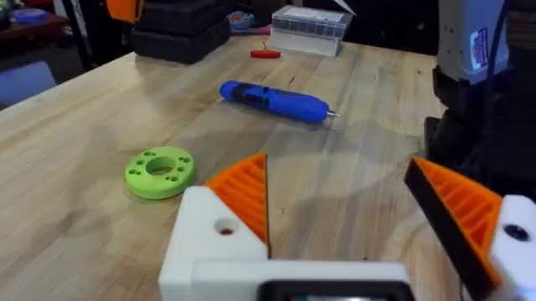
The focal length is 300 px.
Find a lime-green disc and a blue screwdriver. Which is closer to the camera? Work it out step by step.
Lime-green disc: at (159, 171), depth ≈ 42.1 cm
Blue screwdriver: at (302, 107), depth ≈ 51.6 cm
Compare the depths: 42.1 < 51.6
Answer: lime-green disc
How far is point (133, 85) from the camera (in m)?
0.628
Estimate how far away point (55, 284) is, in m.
0.289
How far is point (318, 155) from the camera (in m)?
0.469
